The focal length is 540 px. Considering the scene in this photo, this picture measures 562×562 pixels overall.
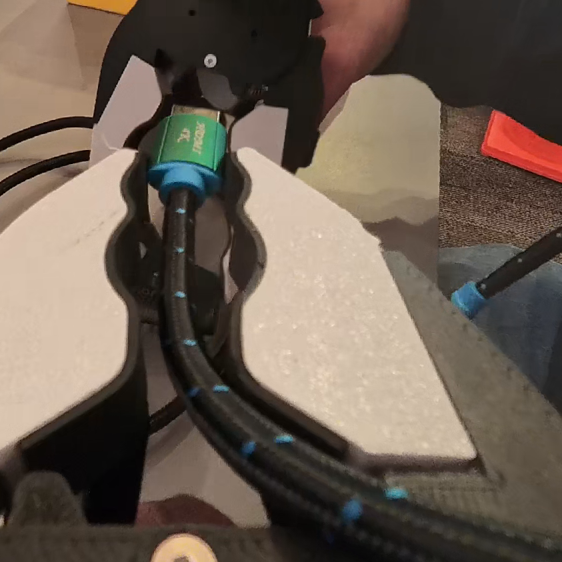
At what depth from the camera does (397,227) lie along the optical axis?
36.7 centimetres

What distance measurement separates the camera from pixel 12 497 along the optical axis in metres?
0.063

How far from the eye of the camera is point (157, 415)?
0.246 metres

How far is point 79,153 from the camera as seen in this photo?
331 mm

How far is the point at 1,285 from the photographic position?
0.263ft

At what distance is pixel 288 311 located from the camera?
0.276 ft

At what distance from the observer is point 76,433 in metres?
0.066

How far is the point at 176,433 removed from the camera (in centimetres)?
26.4
